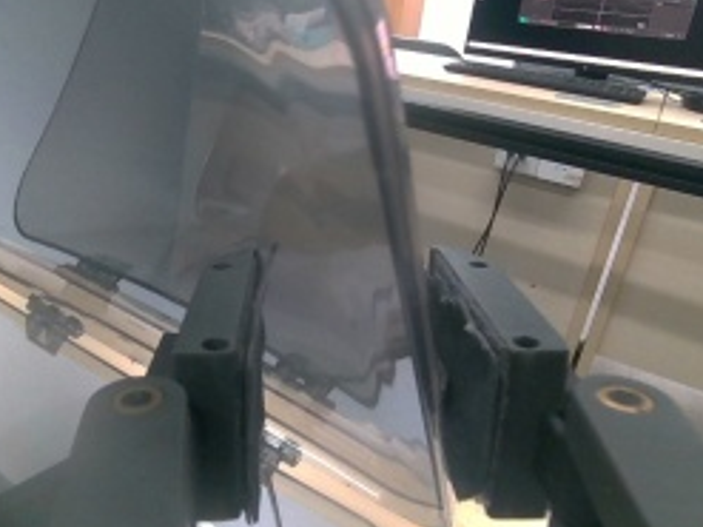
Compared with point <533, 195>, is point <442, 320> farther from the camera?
No
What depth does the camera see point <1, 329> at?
24.7cm
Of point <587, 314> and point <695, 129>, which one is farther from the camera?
Point <587, 314>
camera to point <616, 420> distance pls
6.6cm
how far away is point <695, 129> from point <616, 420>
124.5cm
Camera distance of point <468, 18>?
160.1cm
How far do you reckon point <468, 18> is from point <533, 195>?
58.1cm
